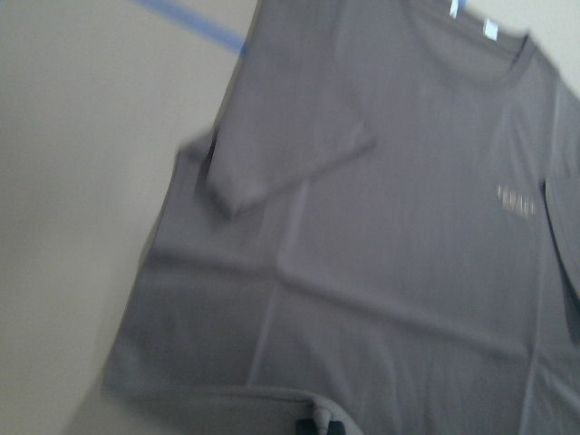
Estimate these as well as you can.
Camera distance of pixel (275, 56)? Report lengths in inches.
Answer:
13.7 in
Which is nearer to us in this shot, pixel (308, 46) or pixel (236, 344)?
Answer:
pixel (236, 344)
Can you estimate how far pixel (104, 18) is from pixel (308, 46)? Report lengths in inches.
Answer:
6.3 in
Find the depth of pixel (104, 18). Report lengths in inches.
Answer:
11.8 in
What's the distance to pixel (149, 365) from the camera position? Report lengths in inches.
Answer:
10.9 in
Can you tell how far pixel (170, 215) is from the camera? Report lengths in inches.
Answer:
11.6 in
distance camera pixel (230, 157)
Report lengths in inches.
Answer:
12.3 in
